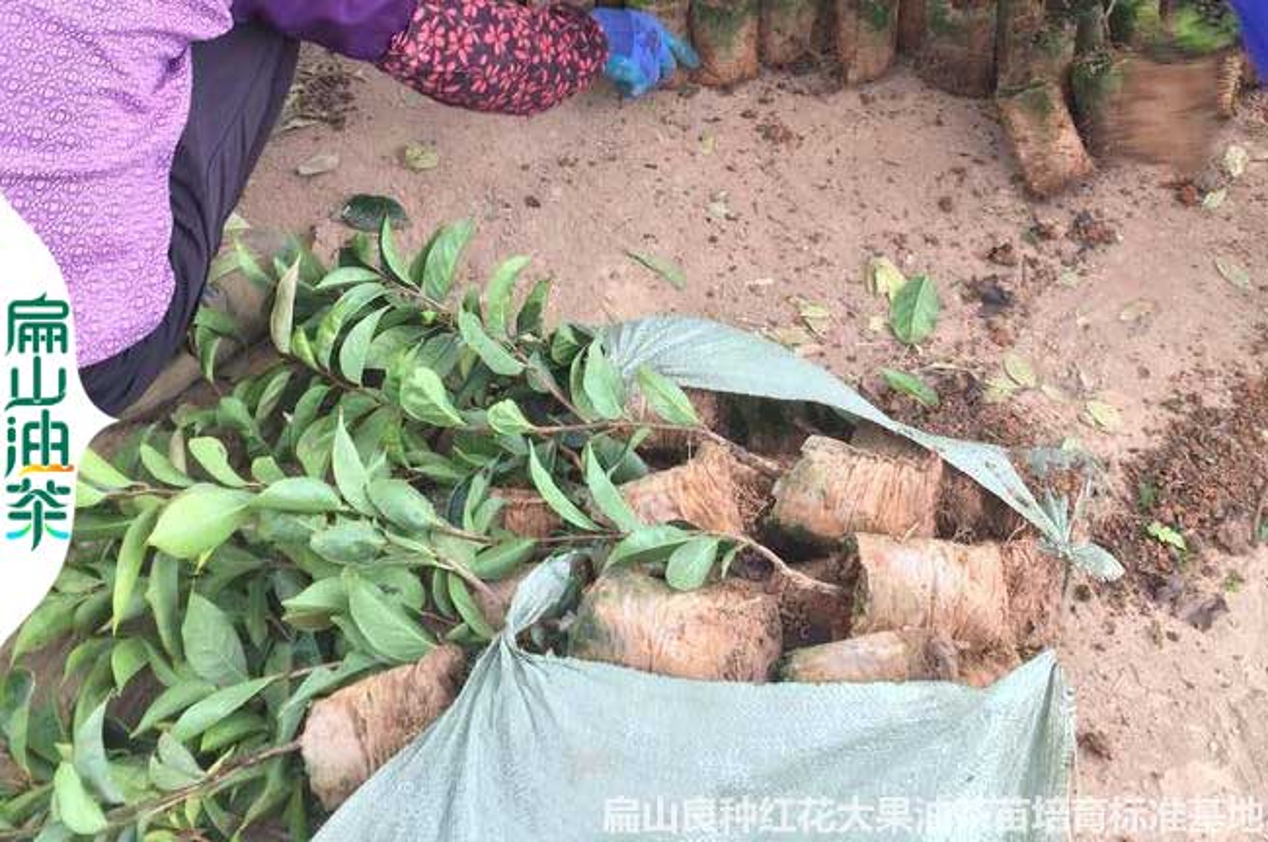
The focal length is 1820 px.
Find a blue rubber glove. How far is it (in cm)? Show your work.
Location: (640, 51)
Edges: (592, 14), (693, 69)
Size in the image = sqrt((693 - 592)**2 + (69 - 14)**2) = 115 px
Real size ~ 12.6 cm
Depth = focal length * real size / size in the image = 1820 * 12.6 / 115 = 199.4 cm
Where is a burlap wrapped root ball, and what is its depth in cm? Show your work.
Location: (958, 591)
Edges: (855, 579), (1060, 603)
Size in the image = sqrt((1060 - 855)**2 + (603 - 579)**2) = 206 px
Real size ~ 15.3 cm
Depth = focal length * real size / size in the image = 1820 * 15.3 / 206 = 135.2 cm
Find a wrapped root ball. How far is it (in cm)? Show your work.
Location: (679, 628)
Edges: (576, 618), (779, 638)
Size in the image = sqrt((779 - 576)**2 + (638 - 618)**2) = 204 px
Real size ~ 14.8 cm
Depth = focal length * real size / size in the image = 1820 * 14.8 / 204 = 132.0 cm
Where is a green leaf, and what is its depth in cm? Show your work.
Location: (131, 564)
Edges: (112, 630), (147, 509)
Size in the image = sqrt((147 - 112)**2 + (630 - 509)**2) = 126 px
Real size ~ 9.5 cm
Depth = focal length * real size / size in the image = 1820 * 9.5 / 126 = 137.2 cm
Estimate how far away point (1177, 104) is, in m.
1.825
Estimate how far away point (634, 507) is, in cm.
141.2
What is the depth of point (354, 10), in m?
1.548
